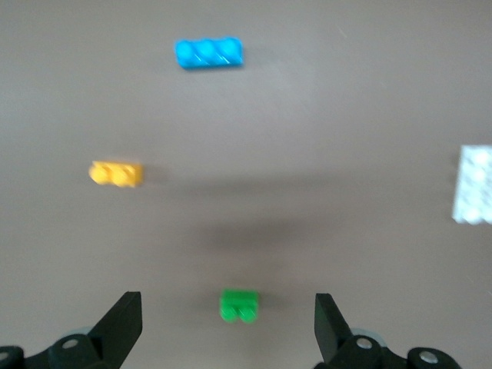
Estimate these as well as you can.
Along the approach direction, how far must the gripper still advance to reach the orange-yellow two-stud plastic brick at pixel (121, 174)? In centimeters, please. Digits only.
29.7

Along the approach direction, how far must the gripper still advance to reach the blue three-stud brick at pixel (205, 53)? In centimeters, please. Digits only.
27.5

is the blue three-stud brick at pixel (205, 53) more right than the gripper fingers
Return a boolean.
False

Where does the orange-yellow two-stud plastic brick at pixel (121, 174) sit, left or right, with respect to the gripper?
left

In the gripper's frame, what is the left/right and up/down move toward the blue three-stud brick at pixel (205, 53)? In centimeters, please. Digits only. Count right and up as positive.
[-5.1, 22.9]

